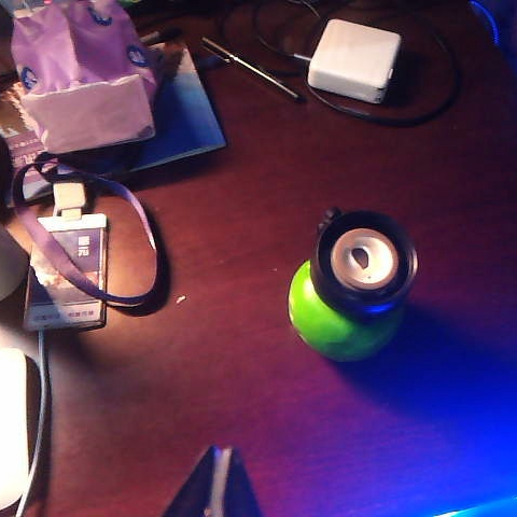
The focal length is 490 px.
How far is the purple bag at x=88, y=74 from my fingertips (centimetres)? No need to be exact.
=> 38
